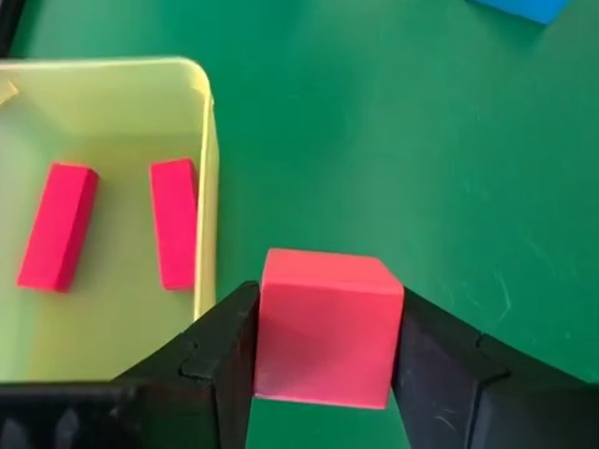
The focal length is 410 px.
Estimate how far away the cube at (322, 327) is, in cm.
8.8
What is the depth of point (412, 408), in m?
0.08
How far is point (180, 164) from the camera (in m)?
0.24
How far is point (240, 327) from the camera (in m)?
0.08
